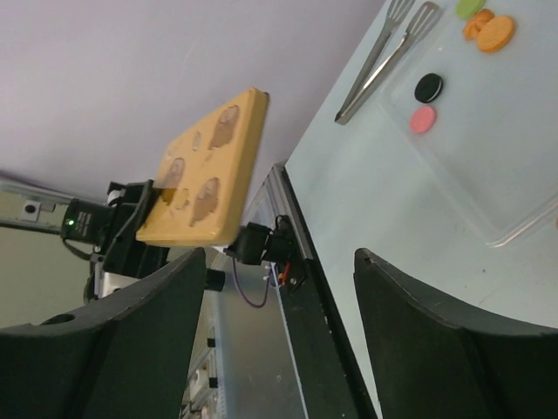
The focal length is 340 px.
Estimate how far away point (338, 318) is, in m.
0.61
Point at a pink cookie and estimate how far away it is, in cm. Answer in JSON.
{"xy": [423, 120], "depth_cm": 53.2}
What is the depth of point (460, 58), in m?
0.51
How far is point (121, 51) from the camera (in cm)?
72.8
